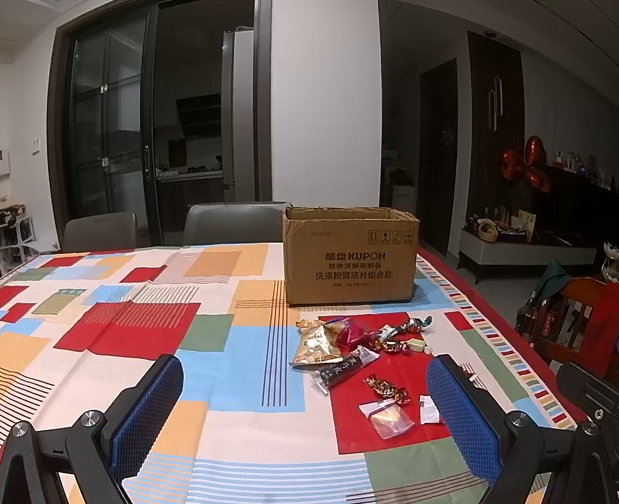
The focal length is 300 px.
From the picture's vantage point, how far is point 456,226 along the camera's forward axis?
8.770 feet

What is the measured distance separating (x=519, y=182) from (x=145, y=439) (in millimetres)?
3087

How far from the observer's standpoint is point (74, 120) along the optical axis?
1.396 m

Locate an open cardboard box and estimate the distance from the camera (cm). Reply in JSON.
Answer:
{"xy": [350, 256], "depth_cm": 49.2}

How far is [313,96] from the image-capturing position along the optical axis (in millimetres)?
1416

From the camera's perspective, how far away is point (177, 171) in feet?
11.455

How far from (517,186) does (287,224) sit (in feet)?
9.111

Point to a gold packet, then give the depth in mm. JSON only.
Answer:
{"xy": [315, 347], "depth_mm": 367}

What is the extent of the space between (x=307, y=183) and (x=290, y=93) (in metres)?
0.509

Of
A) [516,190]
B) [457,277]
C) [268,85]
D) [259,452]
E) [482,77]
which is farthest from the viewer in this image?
[516,190]

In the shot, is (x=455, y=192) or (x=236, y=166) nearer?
(x=236, y=166)

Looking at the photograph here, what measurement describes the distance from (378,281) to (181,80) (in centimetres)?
391.2

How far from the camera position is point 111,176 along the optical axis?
5.124 ft

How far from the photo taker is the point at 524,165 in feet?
7.044

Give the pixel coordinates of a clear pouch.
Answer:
(387, 419)

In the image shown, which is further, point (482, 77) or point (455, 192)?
point (455, 192)

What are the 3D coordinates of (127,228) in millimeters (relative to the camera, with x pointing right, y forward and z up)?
(-628, 881, 91)

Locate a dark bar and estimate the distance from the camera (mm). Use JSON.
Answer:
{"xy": [344, 369], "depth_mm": 343}

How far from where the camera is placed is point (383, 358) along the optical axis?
0.382 meters

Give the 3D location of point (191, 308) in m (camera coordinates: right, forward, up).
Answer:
(-0.217, 0.506, -0.101)

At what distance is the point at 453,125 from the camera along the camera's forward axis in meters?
2.563
